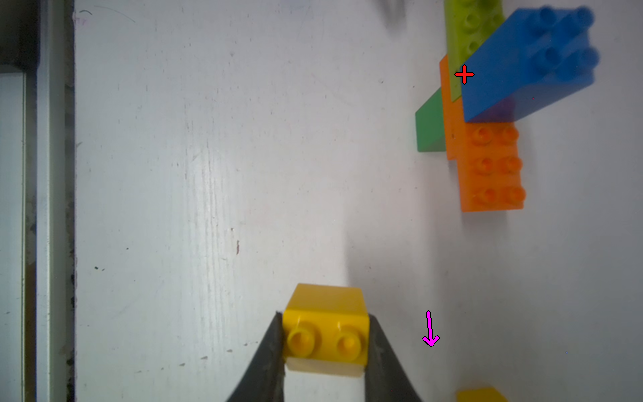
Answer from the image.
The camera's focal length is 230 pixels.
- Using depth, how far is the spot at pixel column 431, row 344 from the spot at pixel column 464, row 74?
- 18.1cm.
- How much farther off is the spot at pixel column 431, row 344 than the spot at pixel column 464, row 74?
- 4.9cm.
